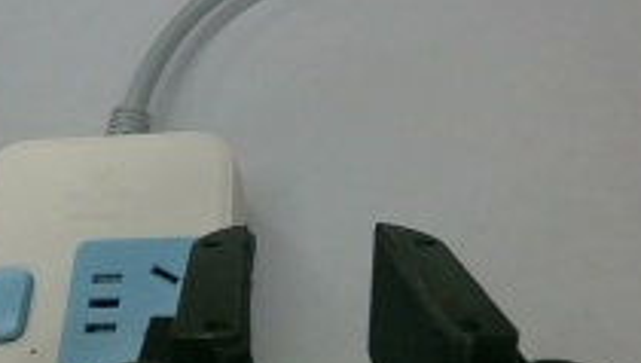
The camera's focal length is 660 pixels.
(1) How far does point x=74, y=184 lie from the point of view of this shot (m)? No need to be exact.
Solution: 0.17 metres.
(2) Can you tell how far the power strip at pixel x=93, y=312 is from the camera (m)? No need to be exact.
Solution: 0.15 metres.
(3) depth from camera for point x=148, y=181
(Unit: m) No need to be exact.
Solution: 0.17 metres.
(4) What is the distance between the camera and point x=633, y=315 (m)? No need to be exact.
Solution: 0.18 metres.
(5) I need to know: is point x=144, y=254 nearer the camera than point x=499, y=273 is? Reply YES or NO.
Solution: YES.
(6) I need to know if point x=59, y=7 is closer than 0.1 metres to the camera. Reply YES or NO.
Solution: NO.
